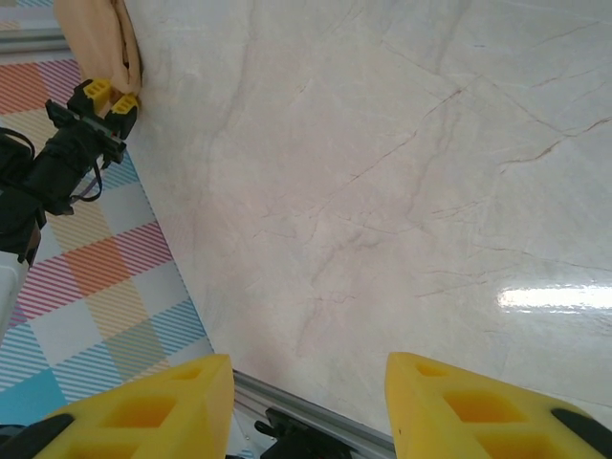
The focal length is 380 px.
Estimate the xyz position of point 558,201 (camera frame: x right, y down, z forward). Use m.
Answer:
(0.126, -0.014, 0.182)

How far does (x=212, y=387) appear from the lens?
76 millimetres

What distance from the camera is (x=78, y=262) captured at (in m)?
0.678

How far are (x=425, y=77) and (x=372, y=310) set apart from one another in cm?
19.0

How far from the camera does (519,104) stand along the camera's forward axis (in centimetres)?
18.0

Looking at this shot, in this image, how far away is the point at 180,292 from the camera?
2.527ft

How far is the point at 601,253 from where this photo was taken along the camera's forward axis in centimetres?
17.6

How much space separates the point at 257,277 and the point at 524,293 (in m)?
0.314

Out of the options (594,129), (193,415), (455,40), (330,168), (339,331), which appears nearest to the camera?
(193,415)

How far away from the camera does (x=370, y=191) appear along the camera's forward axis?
0.898ft

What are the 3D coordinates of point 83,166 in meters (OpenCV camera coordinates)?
(-0.280, -0.082, 0.479)

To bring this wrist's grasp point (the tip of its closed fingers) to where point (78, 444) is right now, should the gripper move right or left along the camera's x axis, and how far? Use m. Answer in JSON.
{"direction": "left", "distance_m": 0.036}

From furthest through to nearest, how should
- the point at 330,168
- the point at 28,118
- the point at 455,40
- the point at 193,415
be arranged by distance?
the point at 28,118 > the point at 330,168 > the point at 455,40 > the point at 193,415

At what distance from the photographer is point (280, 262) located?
0.410 meters

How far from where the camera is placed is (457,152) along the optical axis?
0.212 meters

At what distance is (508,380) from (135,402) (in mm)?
246

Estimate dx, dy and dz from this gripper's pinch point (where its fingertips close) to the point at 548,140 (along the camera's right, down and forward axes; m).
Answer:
(0.115, -0.078, 0.083)

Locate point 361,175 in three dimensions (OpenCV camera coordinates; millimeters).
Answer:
(44, -40, 274)

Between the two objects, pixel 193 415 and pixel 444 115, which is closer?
pixel 193 415

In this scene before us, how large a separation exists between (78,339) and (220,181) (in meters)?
0.443

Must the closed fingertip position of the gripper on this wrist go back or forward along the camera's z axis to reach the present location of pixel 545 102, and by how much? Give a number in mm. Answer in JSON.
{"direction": "forward", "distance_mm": 79}

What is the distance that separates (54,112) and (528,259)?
0.548 meters

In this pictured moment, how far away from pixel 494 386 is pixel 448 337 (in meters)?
0.213

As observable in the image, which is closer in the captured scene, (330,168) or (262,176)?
(330,168)

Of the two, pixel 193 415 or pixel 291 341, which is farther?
pixel 291 341

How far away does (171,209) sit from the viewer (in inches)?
24.57

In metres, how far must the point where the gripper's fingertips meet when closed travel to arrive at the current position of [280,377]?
0.469
